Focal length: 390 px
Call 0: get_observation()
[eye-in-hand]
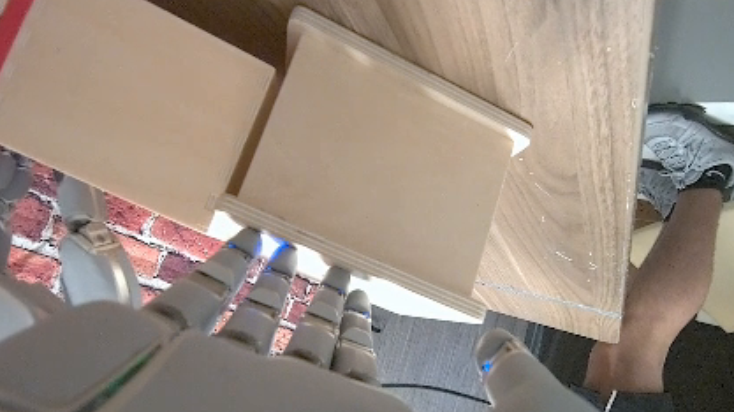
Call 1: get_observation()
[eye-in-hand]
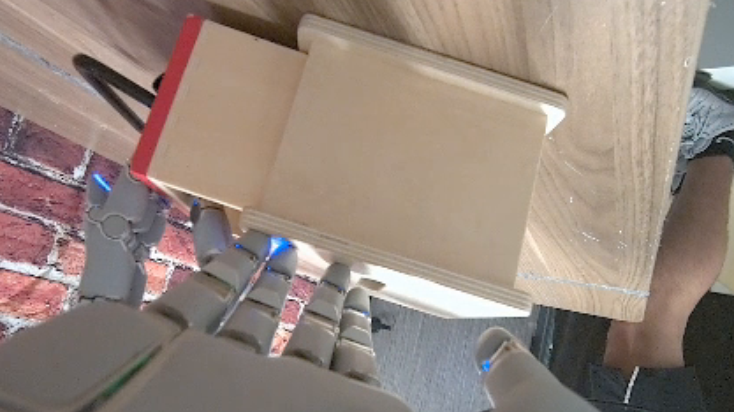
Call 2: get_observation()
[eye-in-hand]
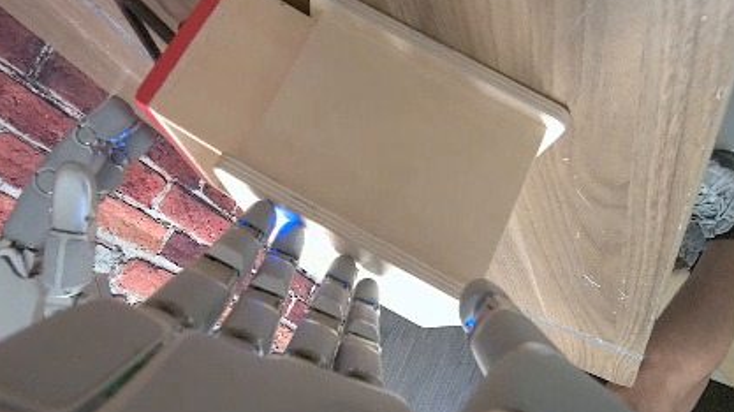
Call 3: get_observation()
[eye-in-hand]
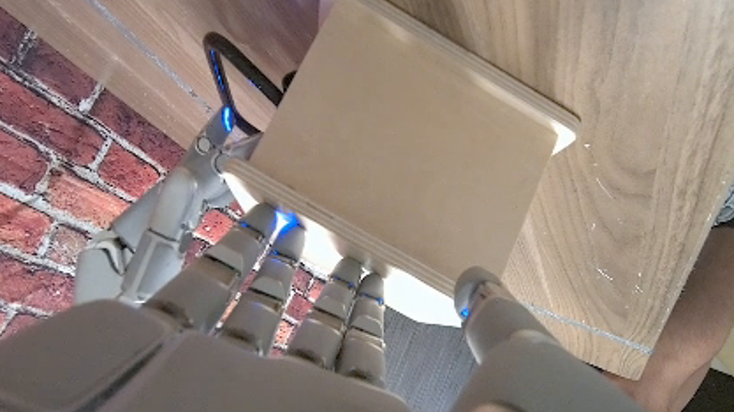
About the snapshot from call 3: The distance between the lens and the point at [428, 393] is 2.139 metres.
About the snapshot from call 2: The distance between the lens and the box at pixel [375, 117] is 0.206 metres.
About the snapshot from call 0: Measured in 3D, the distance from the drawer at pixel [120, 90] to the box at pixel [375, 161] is 0.133 metres.
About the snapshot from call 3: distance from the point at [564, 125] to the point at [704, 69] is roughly 0.055 metres
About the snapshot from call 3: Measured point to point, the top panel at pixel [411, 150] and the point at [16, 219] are 0.623 metres apart.
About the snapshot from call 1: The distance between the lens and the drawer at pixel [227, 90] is 0.214 metres.
